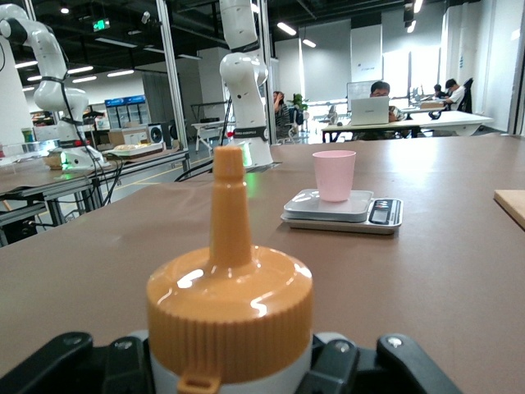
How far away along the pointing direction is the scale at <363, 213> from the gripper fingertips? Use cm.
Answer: It's 35.2 cm.
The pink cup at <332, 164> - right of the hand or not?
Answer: Yes.
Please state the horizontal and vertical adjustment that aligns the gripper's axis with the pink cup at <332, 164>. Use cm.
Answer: The gripper should go 13.0 cm right and 7.3 cm up.
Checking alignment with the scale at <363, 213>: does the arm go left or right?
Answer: Going by the photo, right.
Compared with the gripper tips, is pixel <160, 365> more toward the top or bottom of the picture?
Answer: Pixel <160, 365> is nearer the bottom of the picture than the gripper tips.
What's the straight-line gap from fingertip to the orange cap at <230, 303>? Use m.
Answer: Distance is 0.088 m.
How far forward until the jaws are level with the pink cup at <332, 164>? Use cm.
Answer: Close to 38.8 cm.
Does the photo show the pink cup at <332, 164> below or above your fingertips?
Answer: In the photo, the pink cup at <332, 164> is above the fingertips.
